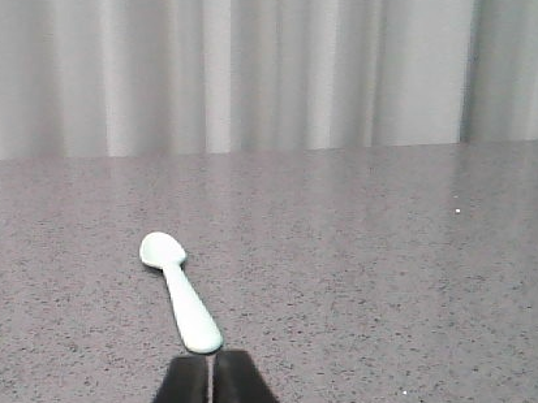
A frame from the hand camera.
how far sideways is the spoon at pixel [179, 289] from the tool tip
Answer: Left by 1.3cm
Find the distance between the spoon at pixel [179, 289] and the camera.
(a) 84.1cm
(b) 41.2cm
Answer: (b) 41.2cm
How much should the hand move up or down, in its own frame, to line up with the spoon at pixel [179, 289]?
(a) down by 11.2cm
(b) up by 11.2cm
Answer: (a) down by 11.2cm
